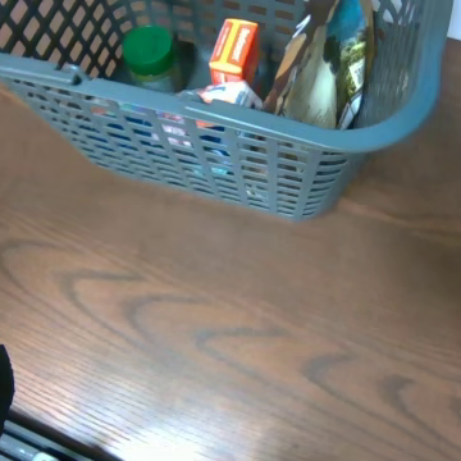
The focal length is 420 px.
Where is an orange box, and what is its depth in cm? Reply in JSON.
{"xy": [233, 62], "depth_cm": 44.4}
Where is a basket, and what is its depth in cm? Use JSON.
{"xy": [231, 153], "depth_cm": 38.2}
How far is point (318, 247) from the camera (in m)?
0.550
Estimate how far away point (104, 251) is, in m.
0.558
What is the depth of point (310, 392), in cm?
48.9
